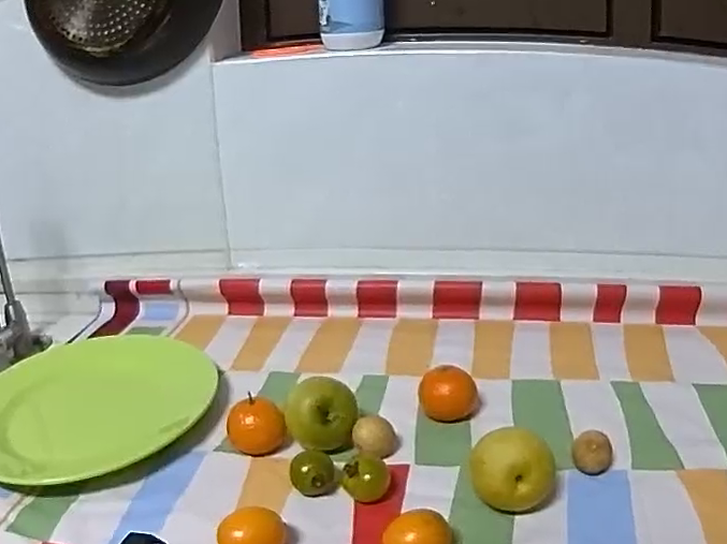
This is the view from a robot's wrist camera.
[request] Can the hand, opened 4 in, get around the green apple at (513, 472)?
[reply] yes
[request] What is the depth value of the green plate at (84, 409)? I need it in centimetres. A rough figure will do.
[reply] About 46 cm from the camera.
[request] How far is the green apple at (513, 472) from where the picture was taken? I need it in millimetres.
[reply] About 359 mm from the camera.
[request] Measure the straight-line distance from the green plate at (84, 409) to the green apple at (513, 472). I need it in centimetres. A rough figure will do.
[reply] My estimate is 34 cm.
